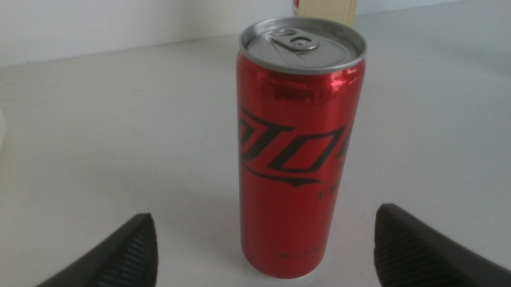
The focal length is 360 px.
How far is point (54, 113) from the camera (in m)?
0.38
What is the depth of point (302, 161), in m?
0.15
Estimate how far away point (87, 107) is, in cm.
38.9
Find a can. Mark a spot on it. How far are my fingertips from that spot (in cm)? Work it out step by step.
Where the fingertips would meet: at (270, 231), depth ≈ 11.9 cm
Can: at (300, 64), depth ≈ 13.2 cm
Forward = object depth - fingertip depth = 13.2 - 11.9 = 1.3 cm
Right of the fingertips ≈ 1.1 cm
Down from the fingertips ≈ -5.8 cm
Straight-line distance = √(forward² + right² + down²) = √(1.3² + 1.1² + (-5.8)²) = 6.0 cm
